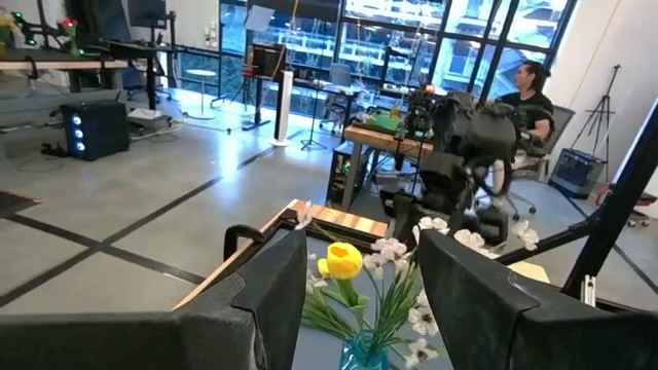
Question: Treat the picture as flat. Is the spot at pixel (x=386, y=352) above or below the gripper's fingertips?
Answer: below

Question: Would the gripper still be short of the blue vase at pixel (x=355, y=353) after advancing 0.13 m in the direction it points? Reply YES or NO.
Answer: YES

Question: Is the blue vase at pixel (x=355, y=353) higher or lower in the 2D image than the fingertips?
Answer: lower

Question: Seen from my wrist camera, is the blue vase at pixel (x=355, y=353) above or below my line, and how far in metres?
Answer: down 0.312 m

